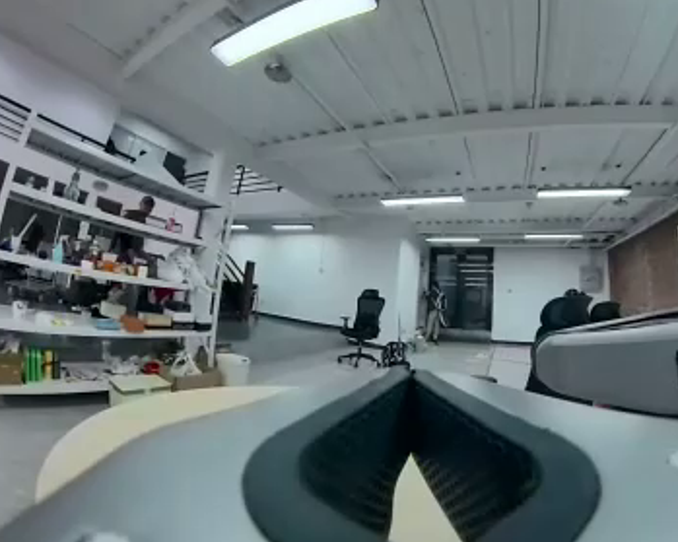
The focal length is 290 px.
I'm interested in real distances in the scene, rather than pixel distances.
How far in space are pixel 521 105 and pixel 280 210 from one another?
4.703 metres

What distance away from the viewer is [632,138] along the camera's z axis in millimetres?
1872

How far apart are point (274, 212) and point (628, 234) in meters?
6.906

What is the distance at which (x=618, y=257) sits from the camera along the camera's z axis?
4333 mm

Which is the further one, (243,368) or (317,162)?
(317,162)

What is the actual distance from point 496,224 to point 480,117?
11.174 feet

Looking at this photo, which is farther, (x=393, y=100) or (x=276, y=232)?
(x=276, y=232)

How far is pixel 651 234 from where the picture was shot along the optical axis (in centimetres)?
319.0

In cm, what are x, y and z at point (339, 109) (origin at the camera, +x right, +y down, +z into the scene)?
(-4.8, -158.0, 263.7)

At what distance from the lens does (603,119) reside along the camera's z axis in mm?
1621

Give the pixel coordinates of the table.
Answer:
(127, 436)

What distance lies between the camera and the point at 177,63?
2.145 m

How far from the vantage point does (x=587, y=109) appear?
1.690 metres

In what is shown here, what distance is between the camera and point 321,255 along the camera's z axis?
6057 mm

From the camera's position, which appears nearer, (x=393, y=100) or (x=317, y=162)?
(x=393, y=100)

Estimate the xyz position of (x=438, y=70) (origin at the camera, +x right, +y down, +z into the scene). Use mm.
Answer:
(717, -1550, 1843)

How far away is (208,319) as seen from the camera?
2.795m

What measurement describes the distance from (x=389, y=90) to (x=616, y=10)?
184.0 centimetres
